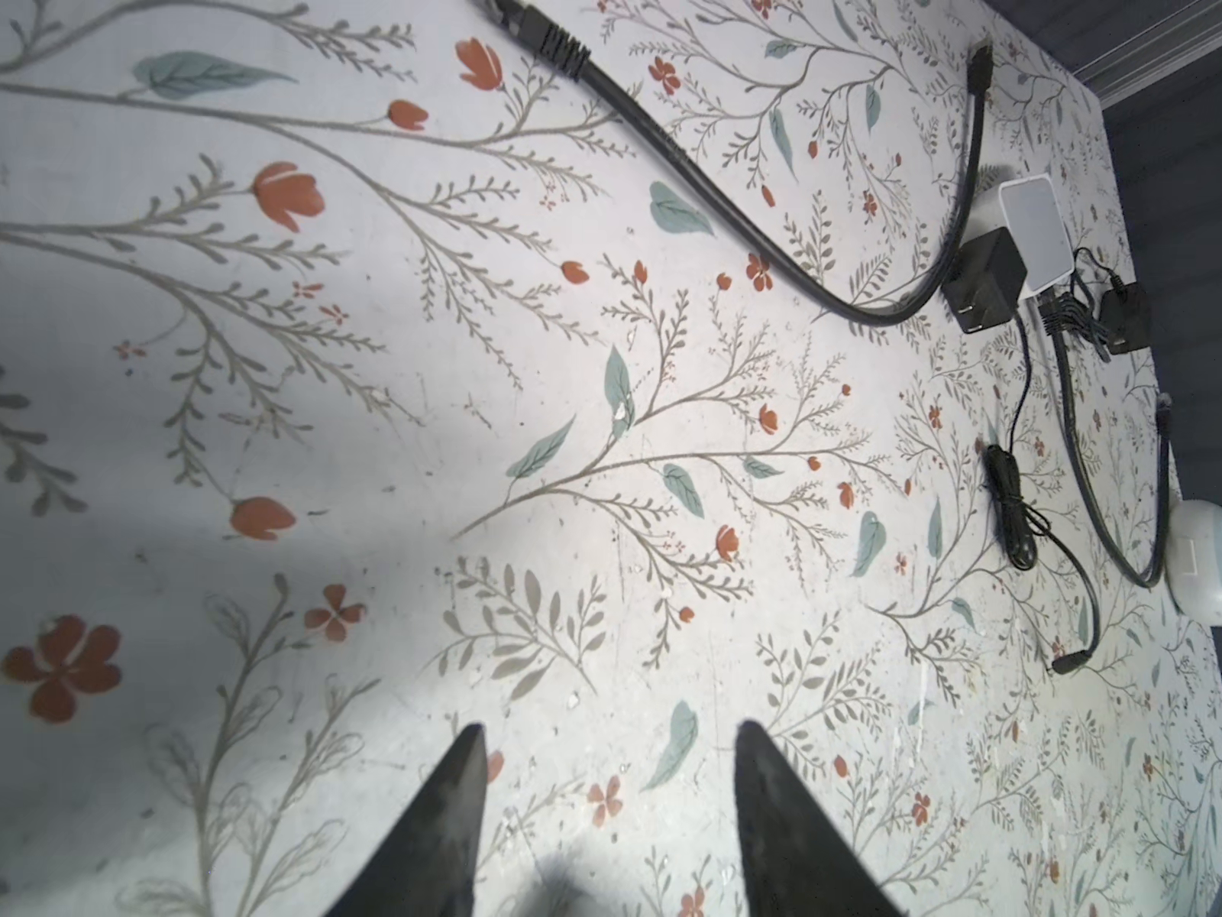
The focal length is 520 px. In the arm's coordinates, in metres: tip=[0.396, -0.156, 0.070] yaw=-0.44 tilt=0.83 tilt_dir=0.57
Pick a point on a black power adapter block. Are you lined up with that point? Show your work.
Black power adapter block: pixel (984, 284)
Where the gripper would land if lowered straight down: (501, 698)
Offset right in the picture ≈ 0.270 m
Offset up in the picture ≈ 0.181 m
Picture right, in the arm's axes = (cos(yaw), sin(yaw)) = (cos(-0.44), sin(-0.44)) = (0.905, -0.426)
Picture up, in the arm's axes = (-sin(yaw), cos(yaw)) = (0.426, 0.905)
Move = offset right × picture right + offset up × picture up = 0.270 × (0.905, -0.426) + 0.181 × (0.426, 0.905) = (0.321, 0.049) m
New position = tip + move = (0.396, -0.156) + (0.321, 0.049) = (0.717, -0.107) m
Length of the move = √(0.321² + 0.049²) = 0.325 m
Lined up (within 0.02 m)? 0.325 ≥ 0.02, so no
